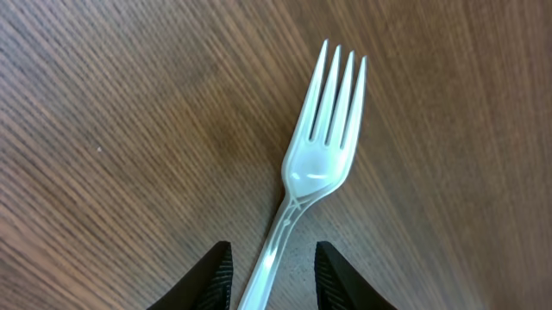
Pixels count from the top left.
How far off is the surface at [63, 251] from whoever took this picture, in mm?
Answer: 104 millimetres
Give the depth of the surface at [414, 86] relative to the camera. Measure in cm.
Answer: 12.4 centimetres
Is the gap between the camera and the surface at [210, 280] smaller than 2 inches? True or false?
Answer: False
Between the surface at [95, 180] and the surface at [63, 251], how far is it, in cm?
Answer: 3.1 centimetres
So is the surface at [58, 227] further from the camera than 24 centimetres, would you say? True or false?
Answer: False
